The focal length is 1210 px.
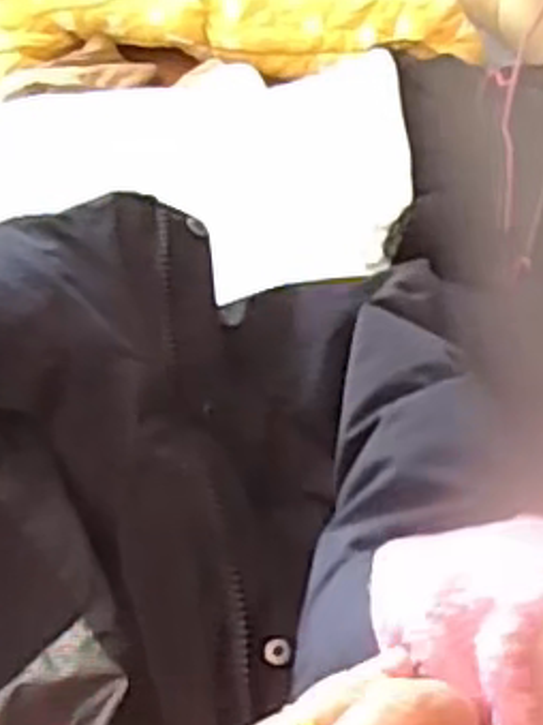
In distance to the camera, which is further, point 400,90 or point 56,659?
point 400,90

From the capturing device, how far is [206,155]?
3.694ft

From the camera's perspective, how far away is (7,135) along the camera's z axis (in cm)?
119.8

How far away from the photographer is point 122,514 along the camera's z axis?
597 mm

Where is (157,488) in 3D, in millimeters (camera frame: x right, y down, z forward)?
(-54, 60, 592)

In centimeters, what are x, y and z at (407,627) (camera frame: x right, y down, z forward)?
(3.6, 7.0, 32.4)

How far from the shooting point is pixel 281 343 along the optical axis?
27.95 inches

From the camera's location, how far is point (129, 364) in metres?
0.61

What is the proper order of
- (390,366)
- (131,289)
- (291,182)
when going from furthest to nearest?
(291,182) > (131,289) > (390,366)

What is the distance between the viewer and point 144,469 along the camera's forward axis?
59.3 cm

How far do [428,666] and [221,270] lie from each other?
0.71 meters

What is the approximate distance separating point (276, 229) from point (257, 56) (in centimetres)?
37.4

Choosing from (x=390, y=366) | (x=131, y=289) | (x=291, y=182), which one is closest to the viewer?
(x=390, y=366)

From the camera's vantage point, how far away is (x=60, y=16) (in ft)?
4.53

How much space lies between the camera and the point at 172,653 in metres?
0.59

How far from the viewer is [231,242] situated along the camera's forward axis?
3.377ft

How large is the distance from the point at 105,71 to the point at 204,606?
0.87 meters

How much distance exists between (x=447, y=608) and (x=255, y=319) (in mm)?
404

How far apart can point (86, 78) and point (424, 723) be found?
1.14 m

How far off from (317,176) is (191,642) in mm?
590

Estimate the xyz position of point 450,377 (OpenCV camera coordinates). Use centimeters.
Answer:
(8.1, 0.7, 54.6)

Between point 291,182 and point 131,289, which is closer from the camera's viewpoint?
point 131,289
